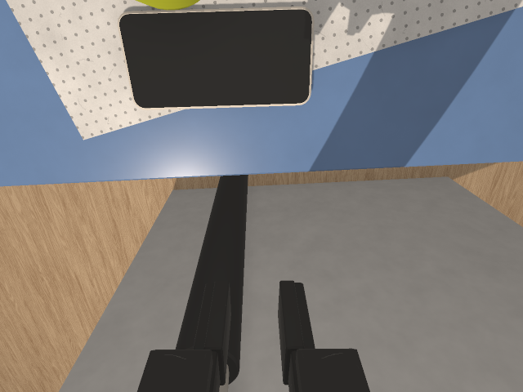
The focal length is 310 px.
Input: does the phone at pixel (218, 57) sit further than 5 inches away from the lens
Write 1 for yes and 0 for no.
Output: 1
Input: Find the distance between the spot at pixel (8, 37) and the camera. Use a full sentence.
Output: The distance from the camera to the spot at pixel (8, 37) is 10.0 inches.
Input: Tell me: the spot at pixel (381, 294) or the spot at pixel (406, 130), which is nearer the camera? Use a full sentence.
Output: Of the spot at pixel (381, 294) and the spot at pixel (406, 130), the one in front from the camera's view is the spot at pixel (406, 130).
Input: the depth at the spot at pixel (212, 217)? Use a full sentence.
Output: The distance between the lens and the spot at pixel (212, 217) is 27.8 inches.
Input: which one is more distant the spot at pixel (269, 73) or the spot at pixel (34, 227)
Use a full sentence.
Output: Seen from the camera, of the spot at pixel (269, 73) and the spot at pixel (34, 227) the further one is the spot at pixel (34, 227).
Input: What is the true 3D distance from the phone at pixel (218, 57) to the spot at pixel (406, 130)? Use a full sentence.
Output: A string stretched from the phone at pixel (218, 57) to the spot at pixel (406, 130) would measure 7.3 inches.
Input: how far away is the spot at pixel (89, 197) from the camera in this shot
Tell me briefly.
Output: The depth of the spot at pixel (89, 197) is 43.1 inches.
